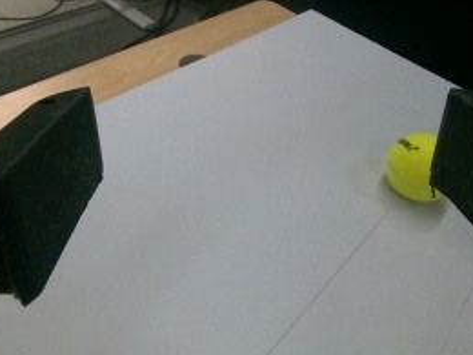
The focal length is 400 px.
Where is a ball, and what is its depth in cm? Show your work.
Position in the image: (413, 166)
Opposite edges: (408, 136), (415, 201)
Size in pixels = sqrt((415 - 408)^2 + (201 - 136)^2) = 65 px
True size: about 6.3 cm
Distance = focal length * true size / size in pixels = 400 * 6.3 / 65 = 38.8 cm
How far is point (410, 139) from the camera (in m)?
0.380
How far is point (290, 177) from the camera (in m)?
0.400
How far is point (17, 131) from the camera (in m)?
0.073
